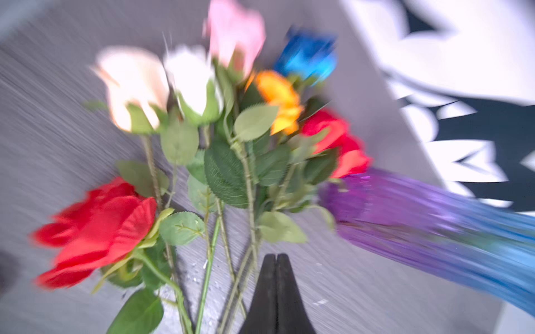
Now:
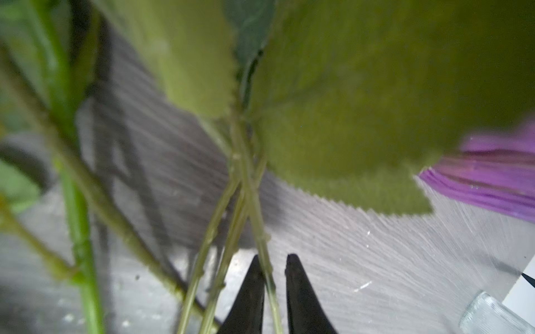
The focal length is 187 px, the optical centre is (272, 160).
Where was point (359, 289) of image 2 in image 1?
[318, 303]
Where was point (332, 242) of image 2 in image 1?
[298, 266]
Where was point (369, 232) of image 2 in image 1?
[319, 264]
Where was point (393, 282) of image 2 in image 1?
[343, 306]
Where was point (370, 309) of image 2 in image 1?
[329, 324]
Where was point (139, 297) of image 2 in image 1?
[218, 276]
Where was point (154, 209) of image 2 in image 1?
[229, 239]
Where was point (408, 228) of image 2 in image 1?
[345, 266]
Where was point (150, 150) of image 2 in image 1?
[232, 218]
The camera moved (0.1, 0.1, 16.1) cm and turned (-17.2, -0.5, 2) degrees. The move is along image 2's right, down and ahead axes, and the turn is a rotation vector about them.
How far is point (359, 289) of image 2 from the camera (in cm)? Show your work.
Same point in image 1: (318, 303)
Lens distortion: small, but non-square pixels can throw off triangulation
Depth by eye ≈ 16.2 cm
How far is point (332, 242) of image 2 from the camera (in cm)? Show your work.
Same point in image 1: (298, 266)
Lens distortion: small, but non-square pixels can throw off triangulation
Depth by eye ≈ 12.9 cm
